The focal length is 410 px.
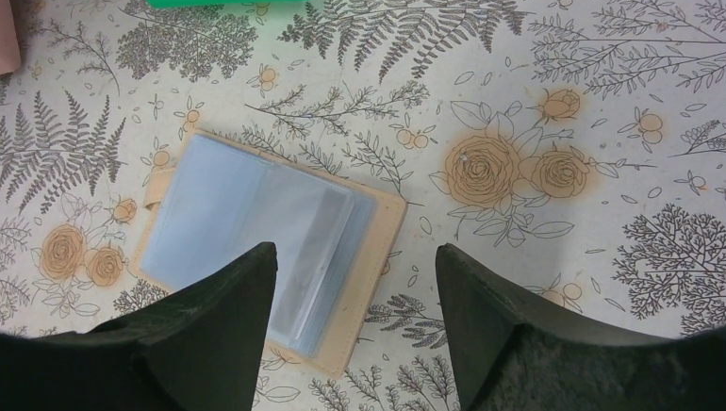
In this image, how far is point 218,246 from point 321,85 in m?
0.121

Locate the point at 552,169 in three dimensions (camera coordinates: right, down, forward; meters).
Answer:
(0.102, -0.020, 0.221)

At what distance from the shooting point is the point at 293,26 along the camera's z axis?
0.917ft

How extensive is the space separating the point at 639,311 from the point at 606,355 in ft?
0.611

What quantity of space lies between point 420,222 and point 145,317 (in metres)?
0.170

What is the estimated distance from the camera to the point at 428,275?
22.5 cm

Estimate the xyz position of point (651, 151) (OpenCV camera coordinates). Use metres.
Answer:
(0.150, -0.028, 0.211)

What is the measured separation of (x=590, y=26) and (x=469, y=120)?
0.284ft

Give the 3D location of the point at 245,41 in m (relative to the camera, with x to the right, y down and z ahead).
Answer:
(-0.083, -0.116, 0.286)

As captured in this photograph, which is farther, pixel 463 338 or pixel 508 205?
pixel 508 205

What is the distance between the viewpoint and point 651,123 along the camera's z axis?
214 millimetres

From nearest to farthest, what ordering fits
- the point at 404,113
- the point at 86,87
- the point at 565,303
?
the point at 565,303, the point at 404,113, the point at 86,87

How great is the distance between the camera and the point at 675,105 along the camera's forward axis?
21.3 cm

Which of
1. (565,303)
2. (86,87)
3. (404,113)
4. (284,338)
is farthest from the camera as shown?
(86,87)

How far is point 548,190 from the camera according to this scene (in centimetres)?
21.9

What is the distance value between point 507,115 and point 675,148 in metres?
0.084

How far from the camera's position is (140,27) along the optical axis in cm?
31.3

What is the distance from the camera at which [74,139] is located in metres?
0.305

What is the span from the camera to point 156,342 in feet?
0.208

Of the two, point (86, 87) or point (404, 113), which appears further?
point (86, 87)

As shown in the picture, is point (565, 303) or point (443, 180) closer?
point (565, 303)

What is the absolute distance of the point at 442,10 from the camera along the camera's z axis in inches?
10.07
